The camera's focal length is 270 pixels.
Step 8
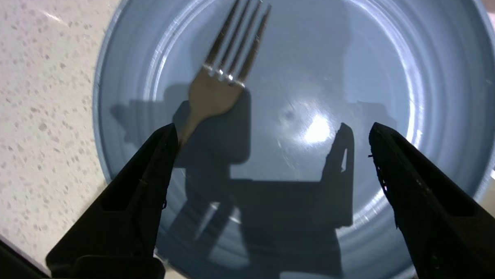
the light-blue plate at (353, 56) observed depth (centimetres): 15.1
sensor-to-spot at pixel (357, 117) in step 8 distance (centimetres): 15.1
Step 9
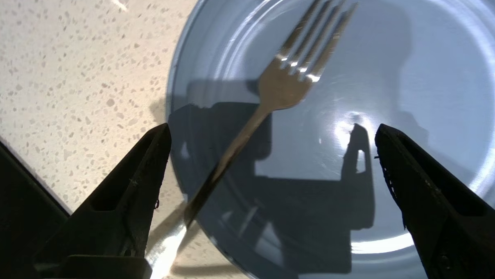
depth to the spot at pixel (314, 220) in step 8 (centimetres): 15.3
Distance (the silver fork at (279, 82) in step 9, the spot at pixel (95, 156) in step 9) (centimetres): 12.8
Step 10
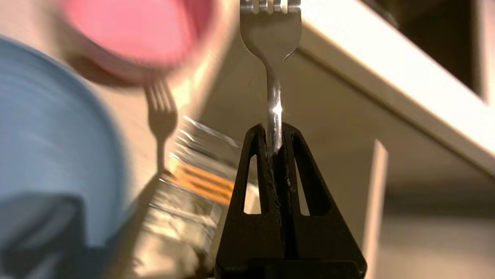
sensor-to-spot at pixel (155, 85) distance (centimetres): 24.0
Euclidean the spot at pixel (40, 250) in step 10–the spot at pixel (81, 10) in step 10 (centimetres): 19.1
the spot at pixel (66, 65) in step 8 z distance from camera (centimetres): 16.3
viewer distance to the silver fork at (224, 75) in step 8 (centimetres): 15.4
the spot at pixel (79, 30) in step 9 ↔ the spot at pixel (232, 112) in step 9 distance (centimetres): 11.6
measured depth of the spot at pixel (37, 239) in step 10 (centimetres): 17.8
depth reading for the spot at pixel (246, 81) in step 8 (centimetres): 15.4
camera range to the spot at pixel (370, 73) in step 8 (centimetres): 15.0
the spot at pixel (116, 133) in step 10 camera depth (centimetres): 20.2
